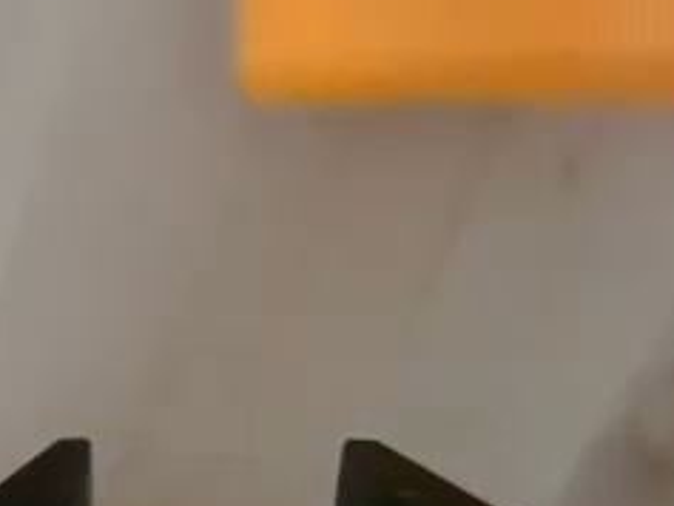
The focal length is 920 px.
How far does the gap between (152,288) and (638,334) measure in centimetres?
10.6

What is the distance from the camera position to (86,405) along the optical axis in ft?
0.734

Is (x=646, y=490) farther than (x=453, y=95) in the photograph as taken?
Yes

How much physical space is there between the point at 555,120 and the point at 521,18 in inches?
1.17

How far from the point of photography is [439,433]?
21.9 centimetres

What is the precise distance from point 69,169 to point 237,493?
0.090 m

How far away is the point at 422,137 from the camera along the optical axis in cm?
20.2

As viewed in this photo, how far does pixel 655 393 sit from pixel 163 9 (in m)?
0.133

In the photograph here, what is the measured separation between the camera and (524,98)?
0.199 m

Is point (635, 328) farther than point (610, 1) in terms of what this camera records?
Yes

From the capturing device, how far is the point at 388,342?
21.4cm

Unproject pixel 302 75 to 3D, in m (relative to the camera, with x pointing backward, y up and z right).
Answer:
(-0.184, 0.034, -0.008)

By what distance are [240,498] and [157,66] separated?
10.6cm

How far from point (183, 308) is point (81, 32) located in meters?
0.066

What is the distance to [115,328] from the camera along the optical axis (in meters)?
0.217

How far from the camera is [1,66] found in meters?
0.202

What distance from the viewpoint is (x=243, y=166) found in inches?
8.08

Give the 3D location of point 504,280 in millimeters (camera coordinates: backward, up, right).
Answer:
(-209, -6, 34)

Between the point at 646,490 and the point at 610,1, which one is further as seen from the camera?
the point at 646,490

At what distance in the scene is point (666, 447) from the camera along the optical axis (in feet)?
0.713

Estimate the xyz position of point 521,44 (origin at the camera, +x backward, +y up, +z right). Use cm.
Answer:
(-17.8, 3.7, 3.1)
